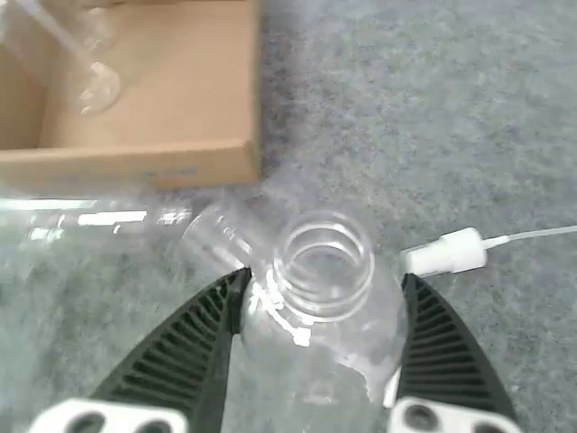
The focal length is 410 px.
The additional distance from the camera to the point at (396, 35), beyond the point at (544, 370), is 3.6in.
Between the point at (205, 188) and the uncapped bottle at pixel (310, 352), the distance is 7.0in.
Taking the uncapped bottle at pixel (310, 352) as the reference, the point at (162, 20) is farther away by 8.5in.
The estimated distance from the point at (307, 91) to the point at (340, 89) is 1.0in.
